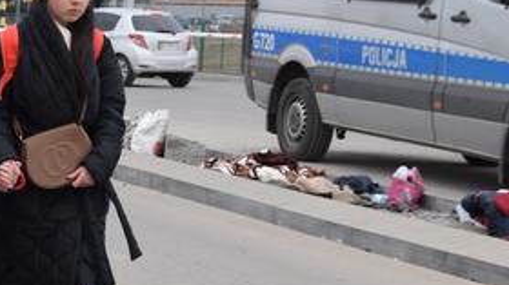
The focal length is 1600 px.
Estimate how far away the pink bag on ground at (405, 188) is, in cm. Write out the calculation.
Edges: (405, 165), (405, 212)
Real size ~ 36.7 cm
Size in the image = 212 - 165 = 47 px
Depth = focal length * real size / size in the image = 1600 * 36.7 / 47 = 1249.4 cm
